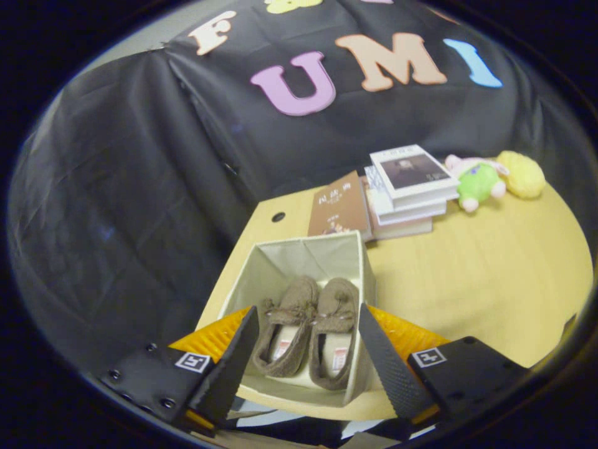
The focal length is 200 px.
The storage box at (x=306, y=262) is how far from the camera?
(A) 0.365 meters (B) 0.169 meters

(A) 0.365 meters

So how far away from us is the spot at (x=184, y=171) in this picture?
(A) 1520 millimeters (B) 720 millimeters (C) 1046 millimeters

(B) 720 millimeters

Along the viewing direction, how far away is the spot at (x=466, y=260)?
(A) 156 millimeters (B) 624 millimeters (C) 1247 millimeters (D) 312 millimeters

(D) 312 millimeters

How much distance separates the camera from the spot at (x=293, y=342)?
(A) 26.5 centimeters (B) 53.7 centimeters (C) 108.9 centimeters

(A) 26.5 centimeters

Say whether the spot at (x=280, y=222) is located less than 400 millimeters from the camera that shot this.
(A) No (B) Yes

(A) No

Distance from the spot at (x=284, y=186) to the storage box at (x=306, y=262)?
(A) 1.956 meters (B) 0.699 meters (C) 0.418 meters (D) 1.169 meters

(B) 0.699 meters

